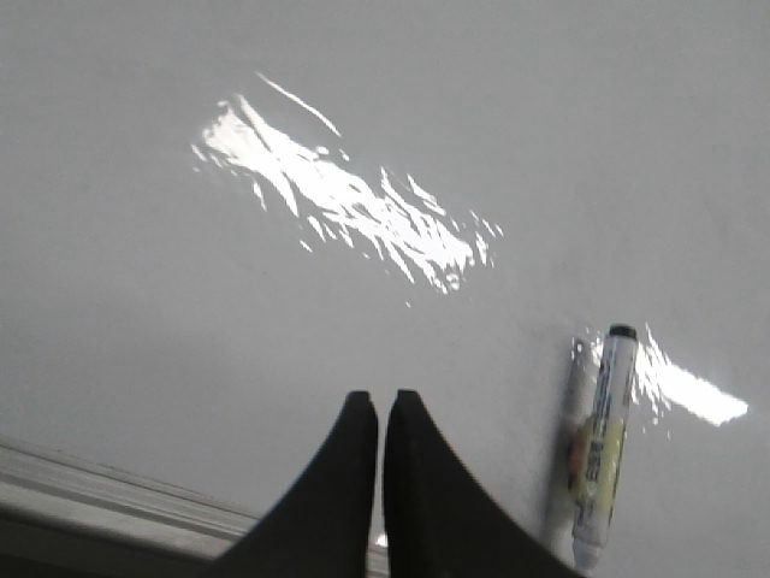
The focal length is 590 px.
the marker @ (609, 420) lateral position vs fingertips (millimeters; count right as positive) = 108
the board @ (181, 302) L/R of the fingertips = left
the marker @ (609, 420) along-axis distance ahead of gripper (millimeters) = 140
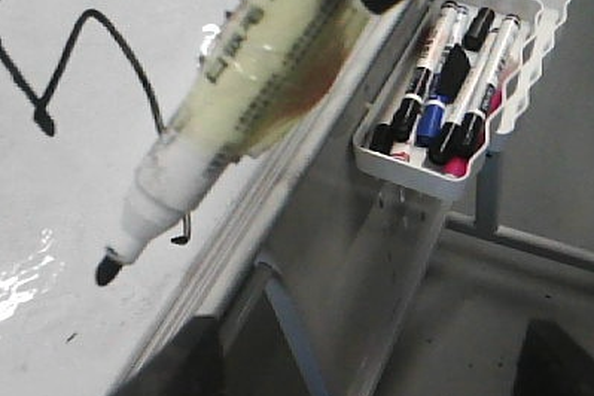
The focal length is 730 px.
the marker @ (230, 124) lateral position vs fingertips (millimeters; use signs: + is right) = -30
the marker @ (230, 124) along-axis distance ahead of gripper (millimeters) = 59
